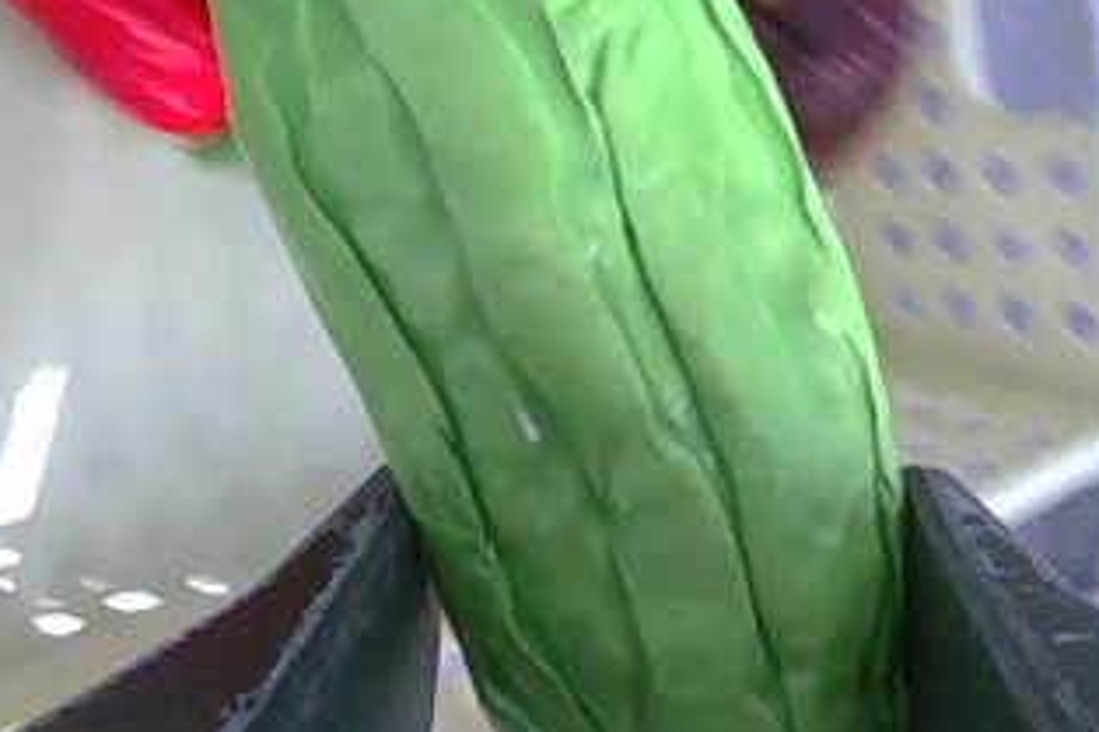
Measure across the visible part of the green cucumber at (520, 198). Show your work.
Actual size ≈ 4.0 cm
Edges: (308, 291), (776, 86)
Apparent size = sqrt((776 - 308)^2 + (291 - 86)^2) = 511 px
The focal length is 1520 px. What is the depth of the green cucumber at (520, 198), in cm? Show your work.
Depth = focal length * actual size / apparent size = 1520 * 4.0 / 511 = 11.9 cm
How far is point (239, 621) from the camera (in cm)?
10.1
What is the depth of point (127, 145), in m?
0.258
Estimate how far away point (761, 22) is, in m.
0.285
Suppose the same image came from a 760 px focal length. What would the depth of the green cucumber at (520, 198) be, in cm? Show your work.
Depth = focal length * actual size / apparent size = 760 * 4.0 / 511 = 5.9 cm
